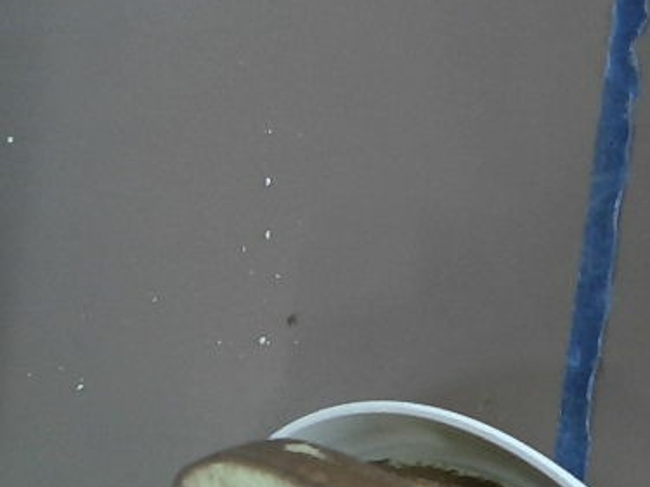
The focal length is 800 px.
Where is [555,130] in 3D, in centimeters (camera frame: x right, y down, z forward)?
(6.3, -3.1, 21.7)

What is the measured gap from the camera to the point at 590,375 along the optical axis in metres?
0.207

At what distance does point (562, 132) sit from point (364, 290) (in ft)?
0.275

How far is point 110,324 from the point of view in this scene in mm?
365

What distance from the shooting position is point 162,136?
1.123ft

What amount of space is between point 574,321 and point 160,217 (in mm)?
191

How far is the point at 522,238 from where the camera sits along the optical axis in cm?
22.2

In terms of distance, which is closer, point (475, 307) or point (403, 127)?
point (475, 307)

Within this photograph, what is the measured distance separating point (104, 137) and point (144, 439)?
0.135 meters

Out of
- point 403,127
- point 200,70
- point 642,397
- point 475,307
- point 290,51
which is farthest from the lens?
point 200,70

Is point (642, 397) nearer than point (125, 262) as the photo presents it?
Yes

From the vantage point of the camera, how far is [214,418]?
1.029 feet

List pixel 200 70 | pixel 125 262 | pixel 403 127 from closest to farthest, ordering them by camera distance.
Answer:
pixel 403 127
pixel 200 70
pixel 125 262

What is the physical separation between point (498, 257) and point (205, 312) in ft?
0.443

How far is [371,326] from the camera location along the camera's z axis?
26.0 cm

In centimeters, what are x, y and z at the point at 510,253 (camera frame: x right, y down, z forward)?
(5.3, 0.3, 22.5)

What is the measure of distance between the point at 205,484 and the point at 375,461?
0.076 m

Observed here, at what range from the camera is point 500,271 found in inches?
8.93

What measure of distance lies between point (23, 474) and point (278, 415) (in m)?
0.192

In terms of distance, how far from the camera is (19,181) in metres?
0.425

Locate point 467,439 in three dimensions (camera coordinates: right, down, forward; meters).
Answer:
(0.037, 0.052, 0.209)

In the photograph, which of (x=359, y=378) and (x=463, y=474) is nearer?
(x=463, y=474)

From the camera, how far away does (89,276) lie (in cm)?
37.9
